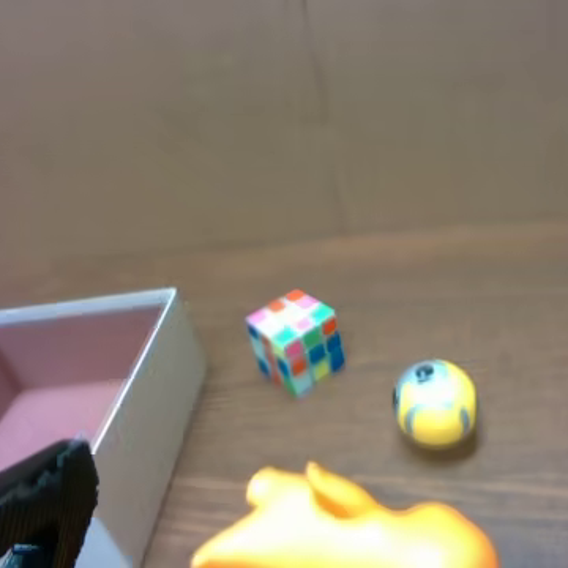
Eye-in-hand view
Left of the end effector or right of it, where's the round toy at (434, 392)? Going by the photo, right.
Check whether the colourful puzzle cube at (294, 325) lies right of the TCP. Nope.
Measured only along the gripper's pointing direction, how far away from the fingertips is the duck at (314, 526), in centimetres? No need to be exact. Close to 11 cm.
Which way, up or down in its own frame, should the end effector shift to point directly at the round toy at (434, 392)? To aim directly at the round toy at (434, 392), the end effector must shift, in its own frame, down.
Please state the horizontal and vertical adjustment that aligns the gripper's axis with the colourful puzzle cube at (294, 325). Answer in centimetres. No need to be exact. You'd move 3 cm to the left and 14 cm down.
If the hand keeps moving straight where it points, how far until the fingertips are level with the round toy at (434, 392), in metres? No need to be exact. It's 0.20 m.
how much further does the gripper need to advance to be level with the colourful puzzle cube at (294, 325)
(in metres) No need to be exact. Something like 0.29 m.
